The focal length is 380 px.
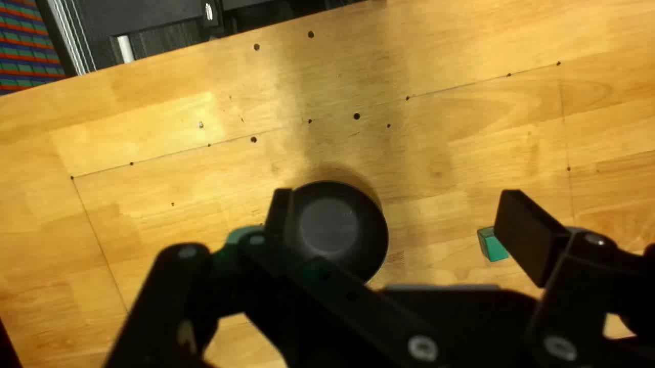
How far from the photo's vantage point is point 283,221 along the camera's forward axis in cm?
12.8

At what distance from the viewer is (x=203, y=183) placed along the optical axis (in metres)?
0.596

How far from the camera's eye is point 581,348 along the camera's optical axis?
67 mm

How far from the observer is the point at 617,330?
1.973 ft

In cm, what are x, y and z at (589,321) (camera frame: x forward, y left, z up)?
(7.4, -5.1, -2.7)

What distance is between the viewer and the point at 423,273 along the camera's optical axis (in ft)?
1.957

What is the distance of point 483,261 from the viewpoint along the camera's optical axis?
590 mm

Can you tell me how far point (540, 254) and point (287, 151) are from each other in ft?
1.560

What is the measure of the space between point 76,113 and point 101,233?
197 millimetres

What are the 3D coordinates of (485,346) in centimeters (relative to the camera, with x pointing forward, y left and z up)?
(7.8, -3.2, -3.3)

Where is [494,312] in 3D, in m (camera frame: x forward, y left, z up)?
(0.088, -0.038, -0.030)

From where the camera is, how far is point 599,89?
1.771 feet

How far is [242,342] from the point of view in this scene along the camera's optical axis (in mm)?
632

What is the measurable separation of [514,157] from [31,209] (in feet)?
2.536

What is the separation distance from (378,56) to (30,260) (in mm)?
663

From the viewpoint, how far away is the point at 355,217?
58.2cm

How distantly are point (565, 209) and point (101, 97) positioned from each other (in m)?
0.732

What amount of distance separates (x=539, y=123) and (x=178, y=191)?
0.560m
